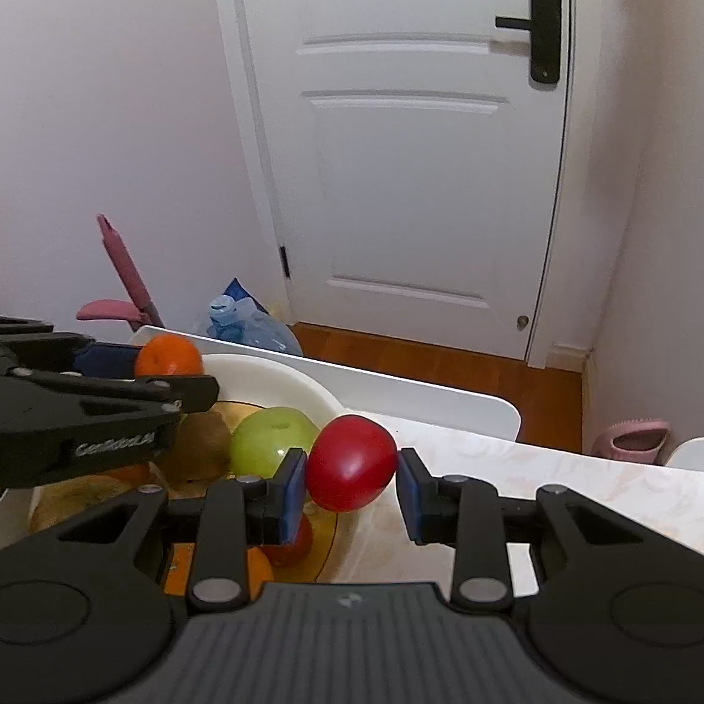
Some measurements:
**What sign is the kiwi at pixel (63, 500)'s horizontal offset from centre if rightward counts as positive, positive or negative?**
negative

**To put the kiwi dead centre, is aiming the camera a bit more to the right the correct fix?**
no

